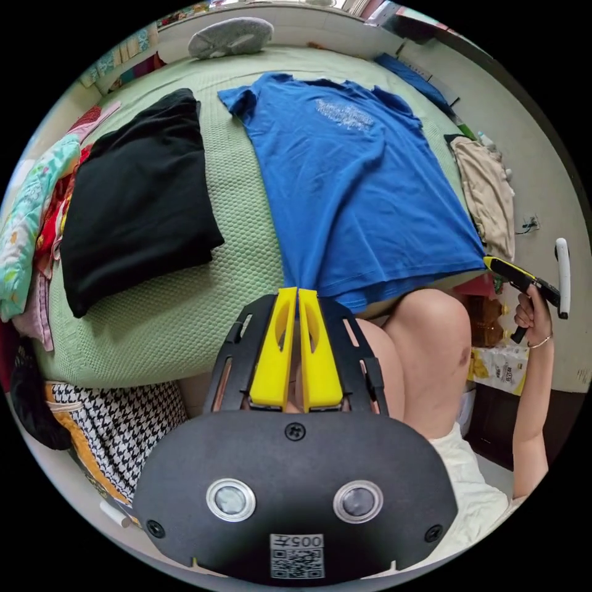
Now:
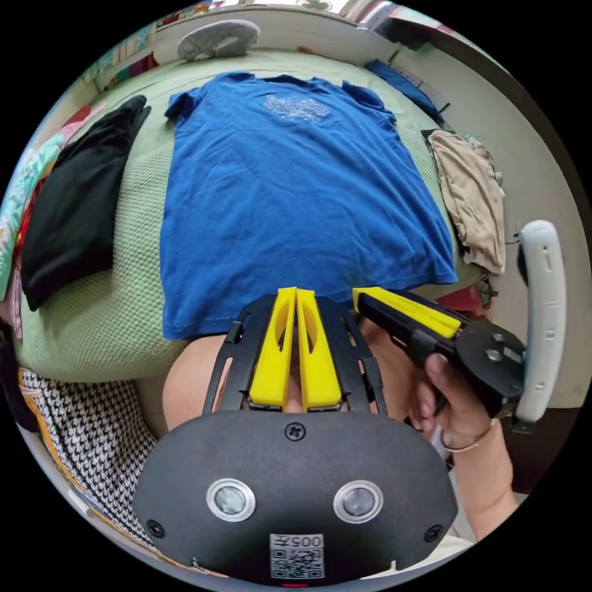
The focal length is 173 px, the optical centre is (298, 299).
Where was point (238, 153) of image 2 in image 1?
[318, 157]
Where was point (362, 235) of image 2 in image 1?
[417, 232]
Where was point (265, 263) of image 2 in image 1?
[361, 254]
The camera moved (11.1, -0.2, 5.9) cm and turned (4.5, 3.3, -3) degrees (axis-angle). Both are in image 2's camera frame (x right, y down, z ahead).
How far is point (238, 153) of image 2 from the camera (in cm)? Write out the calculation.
Same point in image 1: (318, 157)
Lens distortion: too large to triangulate
Depth by eye: about 17.6 cm
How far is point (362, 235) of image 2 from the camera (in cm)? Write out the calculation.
Same point in image 1: (417, 232)
Lens distortion: too large to triangulate
Depth by eye: about 20.0 cm
